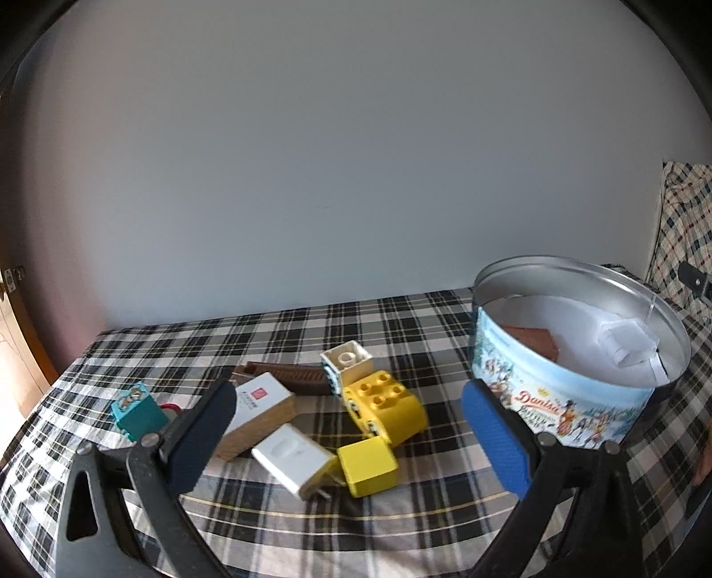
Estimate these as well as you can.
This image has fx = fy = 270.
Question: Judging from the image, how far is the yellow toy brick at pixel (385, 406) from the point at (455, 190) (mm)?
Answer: 292

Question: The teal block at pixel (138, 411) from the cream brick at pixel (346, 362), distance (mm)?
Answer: 180

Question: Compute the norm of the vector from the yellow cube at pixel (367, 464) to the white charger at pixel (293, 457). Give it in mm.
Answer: 48

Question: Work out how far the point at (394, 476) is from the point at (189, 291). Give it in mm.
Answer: 392

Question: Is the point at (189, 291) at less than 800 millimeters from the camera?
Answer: yes

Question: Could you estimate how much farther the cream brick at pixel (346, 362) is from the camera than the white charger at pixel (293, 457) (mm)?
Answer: 56

